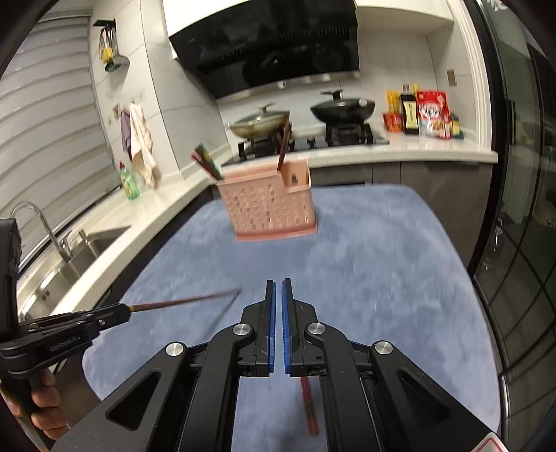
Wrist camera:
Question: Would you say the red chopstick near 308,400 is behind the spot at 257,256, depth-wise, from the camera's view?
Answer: No

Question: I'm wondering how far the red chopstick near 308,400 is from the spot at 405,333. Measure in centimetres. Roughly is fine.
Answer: 15 cm

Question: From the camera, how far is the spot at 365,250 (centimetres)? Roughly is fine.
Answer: 37 cm

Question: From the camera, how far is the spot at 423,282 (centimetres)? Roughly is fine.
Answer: 28 cm

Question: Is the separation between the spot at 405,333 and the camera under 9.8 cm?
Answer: No

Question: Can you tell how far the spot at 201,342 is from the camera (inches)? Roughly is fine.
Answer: 11 in

